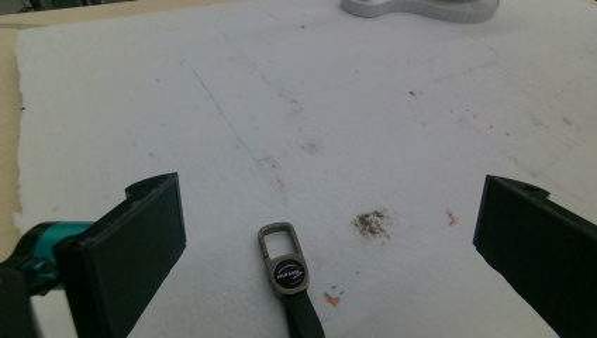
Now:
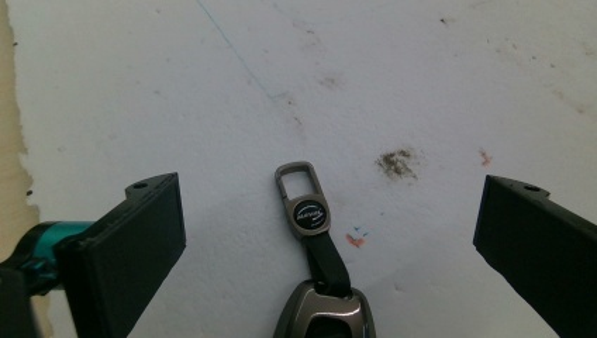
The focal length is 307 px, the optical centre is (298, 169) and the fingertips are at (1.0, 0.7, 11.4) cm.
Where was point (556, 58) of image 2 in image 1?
[510, 127]
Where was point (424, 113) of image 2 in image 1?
[396, 176]
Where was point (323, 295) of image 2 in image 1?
out of view
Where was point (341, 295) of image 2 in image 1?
out of view
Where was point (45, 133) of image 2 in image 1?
[42, 192]
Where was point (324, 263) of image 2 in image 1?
[301, 322]
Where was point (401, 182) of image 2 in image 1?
[376, 241]
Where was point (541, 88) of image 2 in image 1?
[498, 154]
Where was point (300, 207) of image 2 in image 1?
[280, 266]
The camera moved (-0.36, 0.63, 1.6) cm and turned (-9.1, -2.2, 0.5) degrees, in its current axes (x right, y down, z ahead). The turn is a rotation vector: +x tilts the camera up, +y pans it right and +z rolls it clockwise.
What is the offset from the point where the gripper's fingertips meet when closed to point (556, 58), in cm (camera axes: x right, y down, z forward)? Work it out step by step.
Match in image 1: (510, 127)
Lens distortion: small
Without the rotation = (510, 127) rotated by (9.1, 2.2, -0.5) degrees = (536, 72)
Shift in x = 536 - 556 = -20 px
Pixels from centre = 536 - 298 = 238 px
Depth = (focal length * move right - pixels from centre * move ahead) / shift = (307 * (-0.36) - 238 * 1.6) / (-20) = (-110.52 - 380.8) / (-20) = -491.32 / (-20) = 24.6 cm
Right of the camera ≈ 20.9 cm
Down from the camera ≈ -9.0 cm
From the fingertips = (right, down, depth) - fingertips = (20.9, -9.0, 24.6) - (1.0, 0.7, 11.4) = (19.9, -9.7, 13.2) cm
Between the fingers? no
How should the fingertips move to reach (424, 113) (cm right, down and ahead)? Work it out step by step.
Match in image 1: (396, 176)
Lens distortion: small
Without the rotation = (396, 176) rotated by (9.1, 2.2, -0.5) degrees = (410, 126)
Shift in x = 410 - 424 = -14 px
Pixels from centre = 410 - 298 = 112 px
Depth = (focal length * move right - pixels from centre * move ahead) / shift = (307 * (-0.36) - 112 * 1.6) / (-14) = (-110.52 - 179.2) / (-14) = -289.72 / (-14) = 20.7 cm
Right of the camera = (x - centre x) * depth / focal length = (424 - 298) * 20.7 / 307 = 8.5 cm
Down from the camera = (y - centre y) * depth / focal length = (113 - 169) * 20.7 / 307 = -3.8 cm
From the fingertips = (right, down, depth) - fingertips = (8.5, -3.8, 20.7) - (1.0, 0.7, 11.4) = (7.5, -4.5, 9.3) cm
Between the fingers? no
